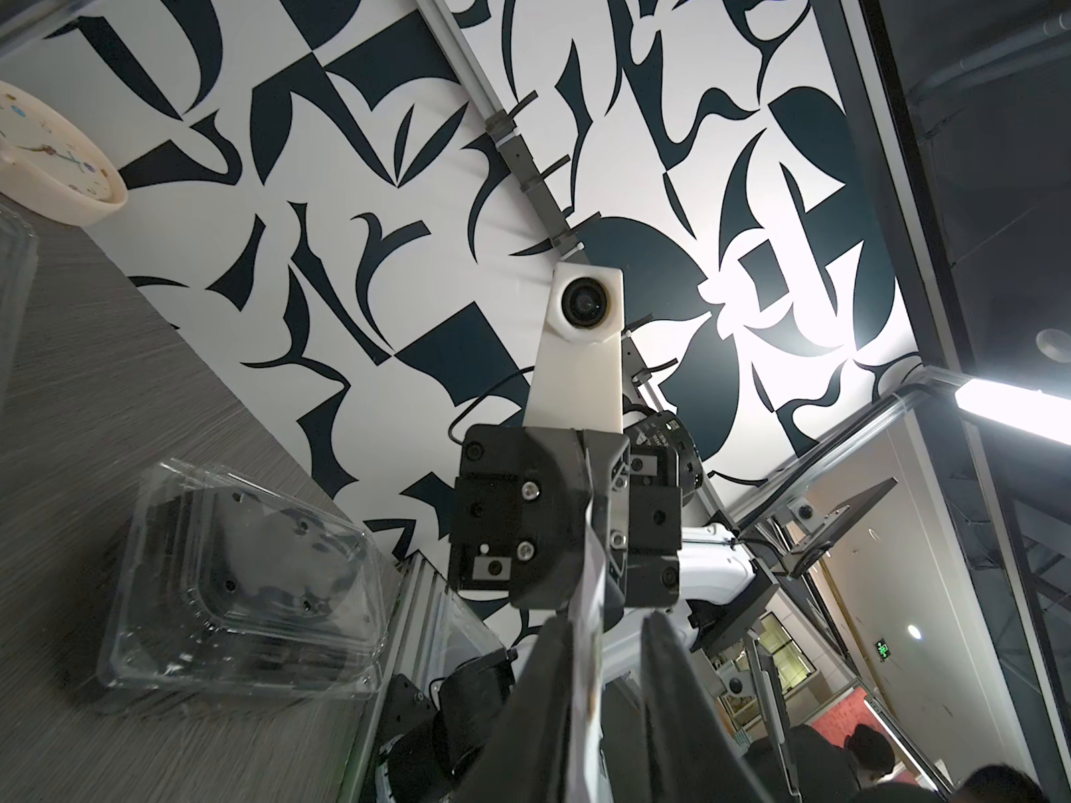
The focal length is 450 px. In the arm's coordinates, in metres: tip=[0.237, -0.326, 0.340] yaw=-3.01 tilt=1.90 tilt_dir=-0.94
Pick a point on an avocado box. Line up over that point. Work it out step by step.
Avocado box: pixel (244, 557)
Spot straight below the gripper: (600, 640)
Gap right in the image ≈ -0.124 m
Gap up in the image ≈ 0.237 m
Image right, in the arm's axes = (cos(yaw), sin(yaw)) = (cos(-3.01), sin(-3.01)) = (-0.991, -0.131)
Image up, in the arm's axes = (-sin(yaw), cos(yaw)) = (0.131, -0.991)
Move = gap right · image right + gap up · image up = -0.124 · (-0.991, -0.131) + 0.237 · (0.131, -0.991) = (0.154, -0.219) m
Goal = tip + move = (0.237, -0.326) + (0.154, -0.219) = (0.391, -0.545) m
Length of the move = √(0.154² + (-0.219)²) = 0.268 m
Lined up before the move (within 0.02 m)? 0.268 ≥ 0.02, so no
